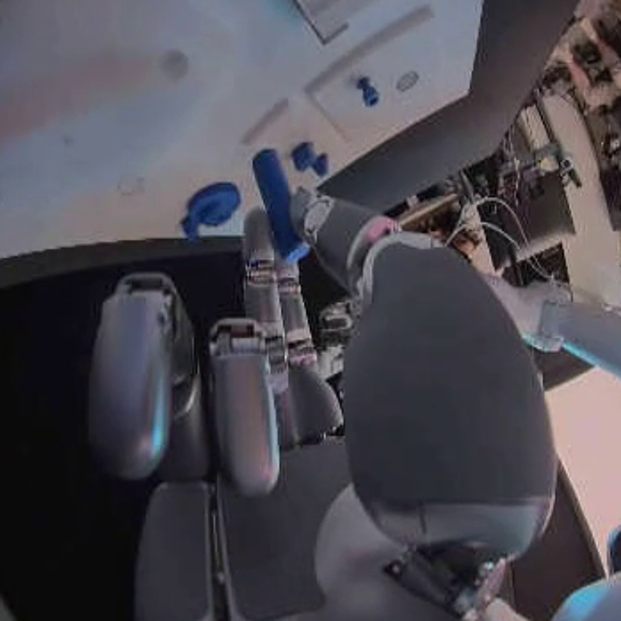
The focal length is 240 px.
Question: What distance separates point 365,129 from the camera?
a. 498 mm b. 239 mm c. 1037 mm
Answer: b

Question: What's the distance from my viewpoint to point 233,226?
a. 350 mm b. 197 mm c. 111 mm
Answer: a

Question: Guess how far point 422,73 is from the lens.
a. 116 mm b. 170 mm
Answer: b

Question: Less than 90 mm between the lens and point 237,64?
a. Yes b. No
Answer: b

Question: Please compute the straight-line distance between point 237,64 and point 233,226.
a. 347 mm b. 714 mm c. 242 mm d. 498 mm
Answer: c

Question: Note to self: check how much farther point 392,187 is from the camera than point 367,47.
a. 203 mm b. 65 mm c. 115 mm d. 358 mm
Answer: d

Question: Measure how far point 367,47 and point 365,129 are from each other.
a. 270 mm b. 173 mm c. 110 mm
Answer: c

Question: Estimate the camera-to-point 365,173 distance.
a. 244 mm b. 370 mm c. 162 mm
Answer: b

